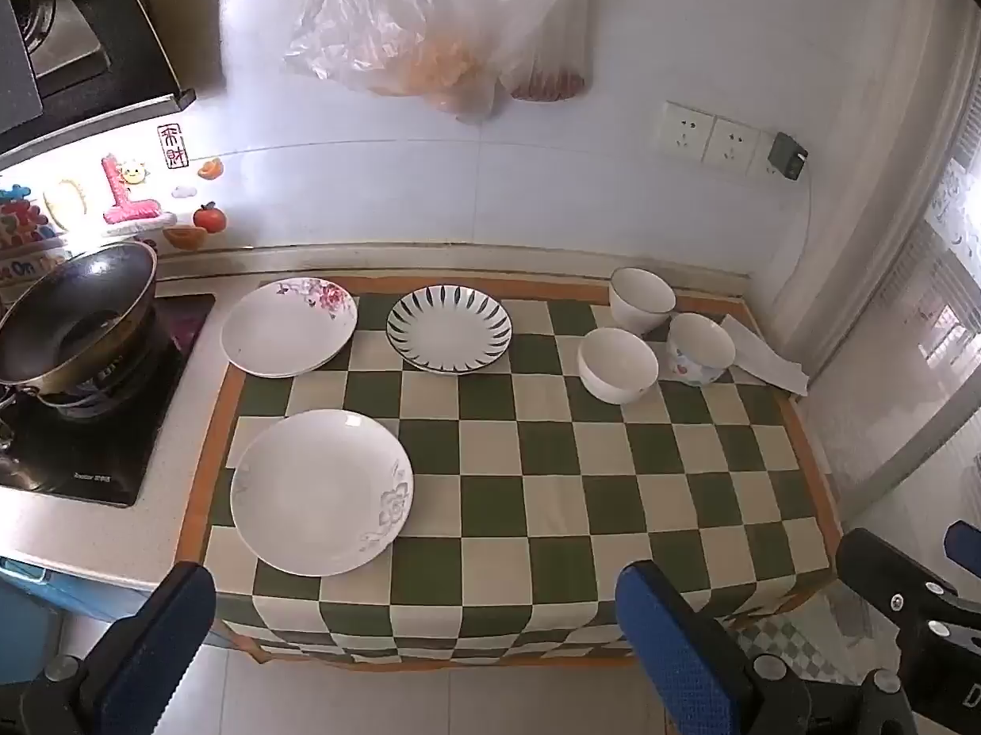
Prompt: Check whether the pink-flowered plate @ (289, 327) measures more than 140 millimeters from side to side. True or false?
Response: True

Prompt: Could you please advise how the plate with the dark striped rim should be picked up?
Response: Grip the rim gently, keeping it level.

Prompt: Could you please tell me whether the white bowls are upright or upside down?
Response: The bowls are all upright, with their openings facing up.

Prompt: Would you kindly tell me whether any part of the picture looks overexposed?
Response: Yes, the wall area near the stove on the left and the window at the right edge are very bright.

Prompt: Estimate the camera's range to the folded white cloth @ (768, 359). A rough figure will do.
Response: 642 millimeters

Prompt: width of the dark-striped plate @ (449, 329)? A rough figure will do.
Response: 177 millimeters

